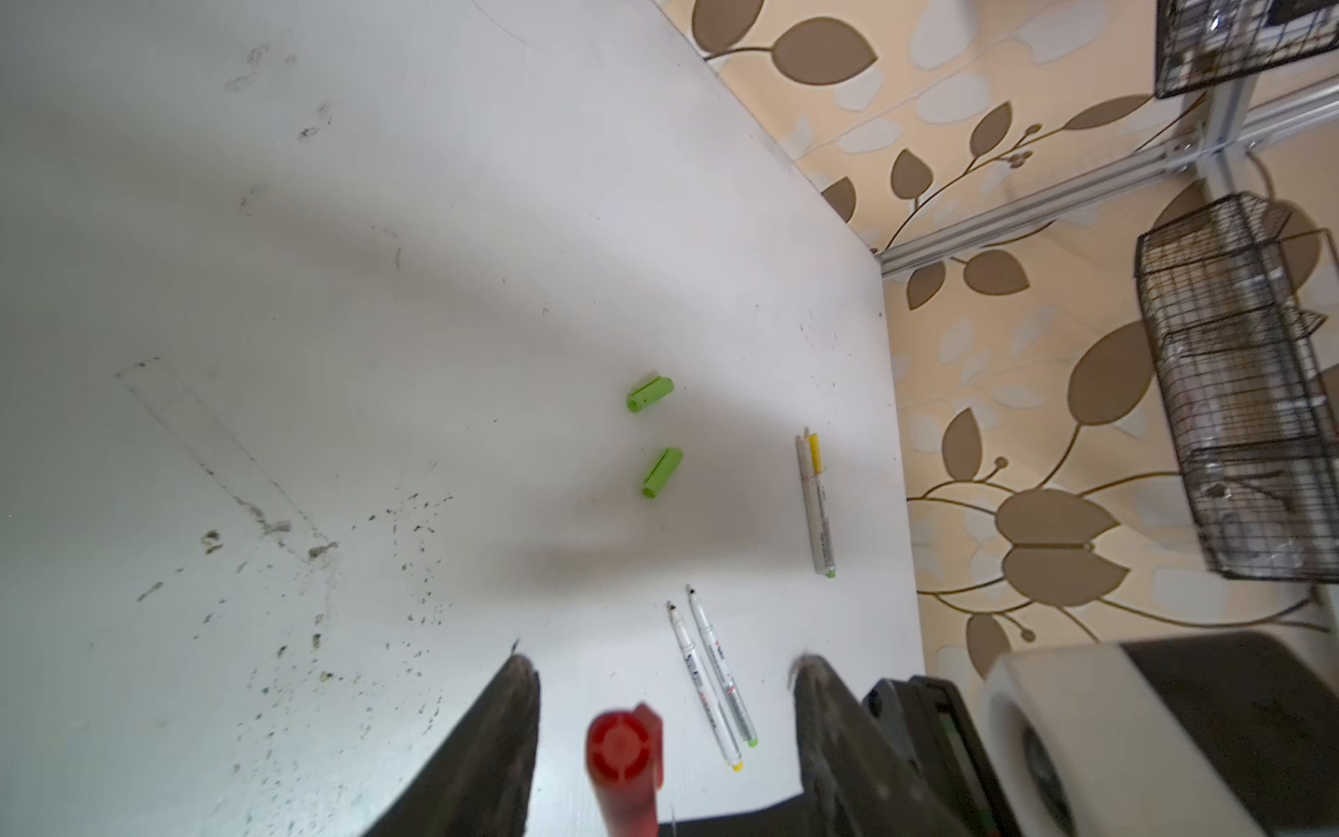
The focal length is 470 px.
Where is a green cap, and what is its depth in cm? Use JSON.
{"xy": [671, 457], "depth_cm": 32.9}
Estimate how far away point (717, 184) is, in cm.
44.9
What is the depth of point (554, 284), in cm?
28.6
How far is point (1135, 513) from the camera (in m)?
0.59
